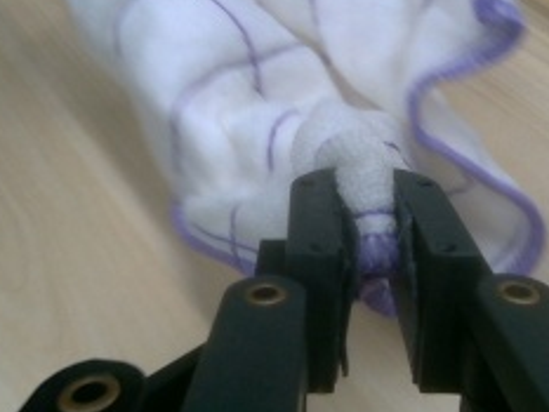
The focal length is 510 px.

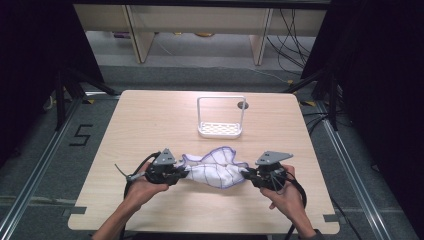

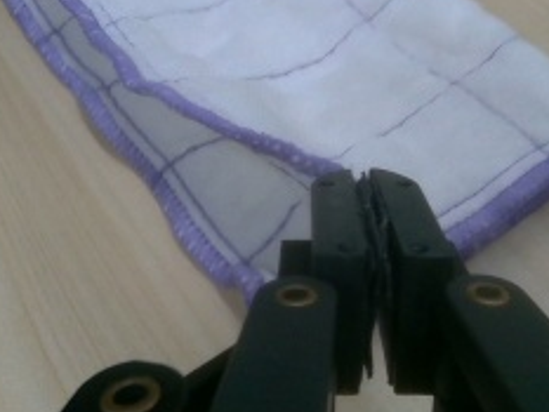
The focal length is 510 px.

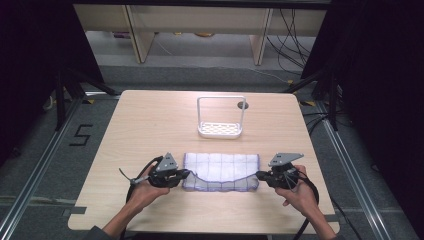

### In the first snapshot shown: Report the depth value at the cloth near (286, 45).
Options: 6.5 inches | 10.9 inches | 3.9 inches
6.5 inches

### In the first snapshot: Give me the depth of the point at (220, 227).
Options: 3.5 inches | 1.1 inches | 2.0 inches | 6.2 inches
6.2 inches

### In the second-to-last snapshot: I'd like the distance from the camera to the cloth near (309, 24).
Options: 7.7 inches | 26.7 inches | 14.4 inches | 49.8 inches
7.7 inches

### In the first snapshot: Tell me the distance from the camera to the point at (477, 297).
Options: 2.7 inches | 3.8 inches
2.7 inches

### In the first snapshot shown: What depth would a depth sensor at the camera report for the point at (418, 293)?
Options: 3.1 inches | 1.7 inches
3.1 inches

